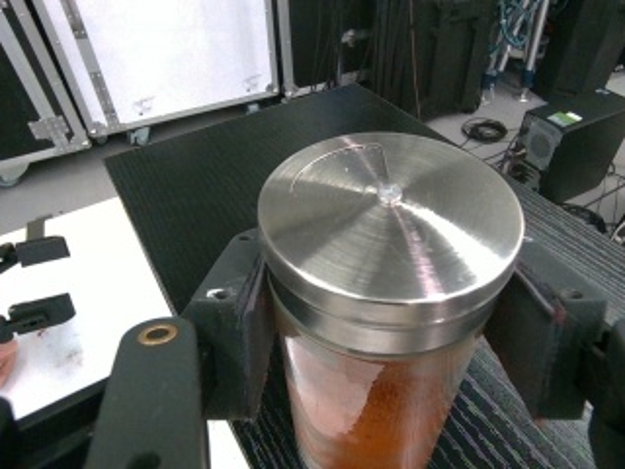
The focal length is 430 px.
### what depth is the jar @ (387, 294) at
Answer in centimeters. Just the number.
5.5

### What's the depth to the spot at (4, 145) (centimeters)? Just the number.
162.0

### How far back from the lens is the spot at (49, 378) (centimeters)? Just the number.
40.8

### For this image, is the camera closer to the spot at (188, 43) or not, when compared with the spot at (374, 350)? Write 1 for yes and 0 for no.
0

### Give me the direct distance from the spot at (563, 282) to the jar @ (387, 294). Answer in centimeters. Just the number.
3.8

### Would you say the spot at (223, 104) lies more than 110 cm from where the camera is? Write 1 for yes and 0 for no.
1

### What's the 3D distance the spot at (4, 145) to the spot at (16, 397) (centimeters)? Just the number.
157.2

